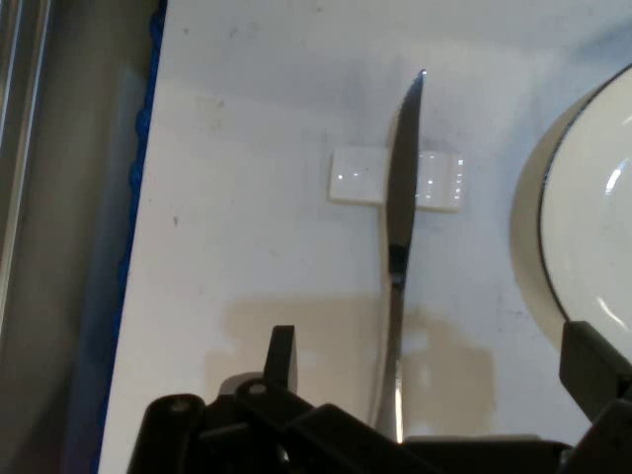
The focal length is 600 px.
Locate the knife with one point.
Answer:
[399, 212]

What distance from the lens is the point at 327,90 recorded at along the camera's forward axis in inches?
14.06

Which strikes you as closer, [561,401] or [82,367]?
[561,401]

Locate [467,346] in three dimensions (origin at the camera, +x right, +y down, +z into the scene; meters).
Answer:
(0.085, 0.062, 0.337)

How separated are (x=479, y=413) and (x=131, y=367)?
0.21 meters

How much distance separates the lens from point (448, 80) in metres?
0.34

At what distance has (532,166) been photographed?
331mm

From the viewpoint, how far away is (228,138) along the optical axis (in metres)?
0.37

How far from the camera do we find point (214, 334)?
368 millimetres

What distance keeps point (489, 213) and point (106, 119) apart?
43.4cm

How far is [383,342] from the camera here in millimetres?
347

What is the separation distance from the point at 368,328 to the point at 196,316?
10.8 centimetres

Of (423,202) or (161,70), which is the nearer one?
(423,202)

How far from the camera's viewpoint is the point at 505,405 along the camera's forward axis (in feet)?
1.09

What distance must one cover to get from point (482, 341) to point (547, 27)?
17.7cm

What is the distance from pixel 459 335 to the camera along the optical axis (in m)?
0.34

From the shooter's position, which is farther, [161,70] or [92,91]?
[92,91]

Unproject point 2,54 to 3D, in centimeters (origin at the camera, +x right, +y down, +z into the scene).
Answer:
(-21.5, -12.4, 41.2)
